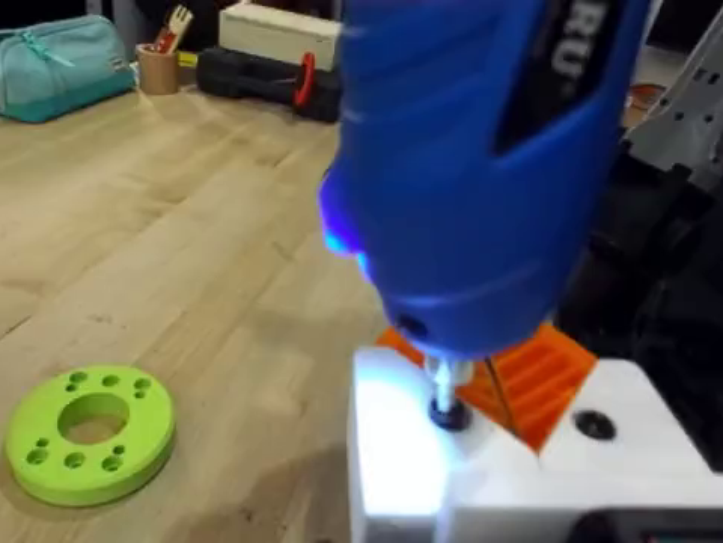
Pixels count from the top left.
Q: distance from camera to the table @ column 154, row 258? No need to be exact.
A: 466 millimeters
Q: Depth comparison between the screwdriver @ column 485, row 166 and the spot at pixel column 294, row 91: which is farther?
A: The spot at pixel column 294, row 91
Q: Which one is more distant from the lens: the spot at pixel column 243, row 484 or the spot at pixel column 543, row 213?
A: The spot at pixel column 243, row 484
